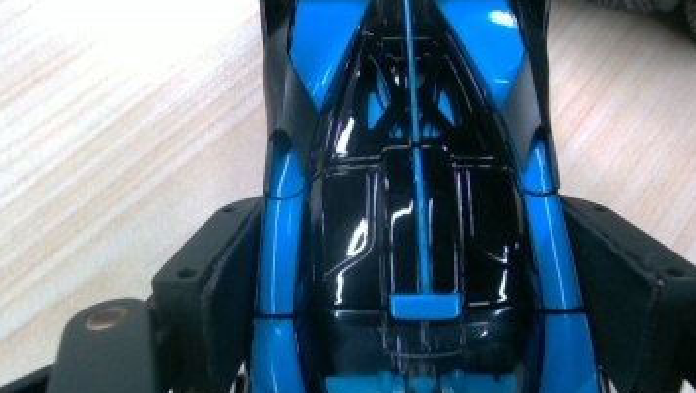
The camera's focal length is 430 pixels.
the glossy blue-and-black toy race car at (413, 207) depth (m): 0.078
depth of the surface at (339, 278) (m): 0.079
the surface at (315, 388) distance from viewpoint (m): 0.075
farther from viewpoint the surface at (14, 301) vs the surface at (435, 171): surface at (14, 301)
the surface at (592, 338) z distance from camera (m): 0.073
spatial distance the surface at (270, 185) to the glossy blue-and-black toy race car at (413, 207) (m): 0.029
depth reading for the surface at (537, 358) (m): 0.073
